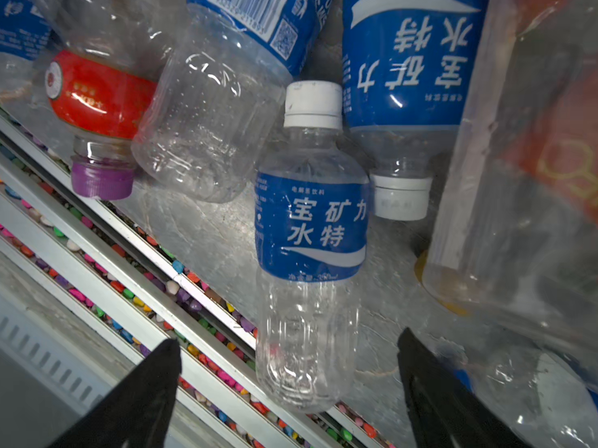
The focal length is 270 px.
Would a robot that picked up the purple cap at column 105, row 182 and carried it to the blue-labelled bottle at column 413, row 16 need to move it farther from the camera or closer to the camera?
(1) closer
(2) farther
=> 1
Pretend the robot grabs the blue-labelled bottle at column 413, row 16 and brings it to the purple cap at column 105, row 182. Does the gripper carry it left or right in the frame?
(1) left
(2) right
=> 1
